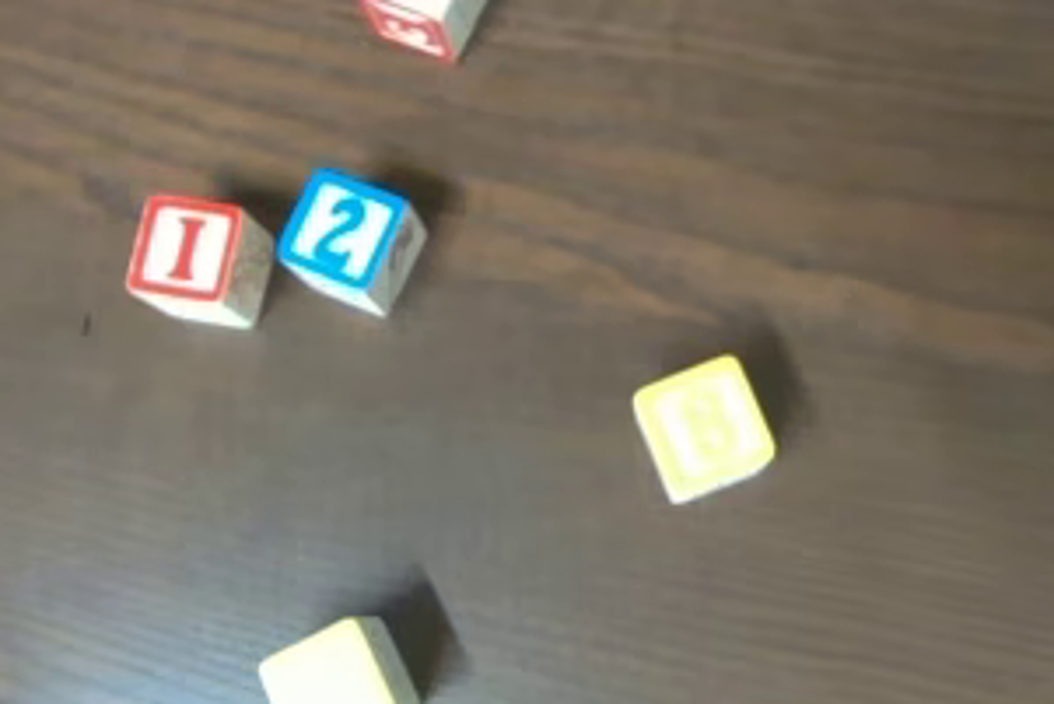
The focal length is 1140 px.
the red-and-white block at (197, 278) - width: 4 cm
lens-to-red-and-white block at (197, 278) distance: 33 cm
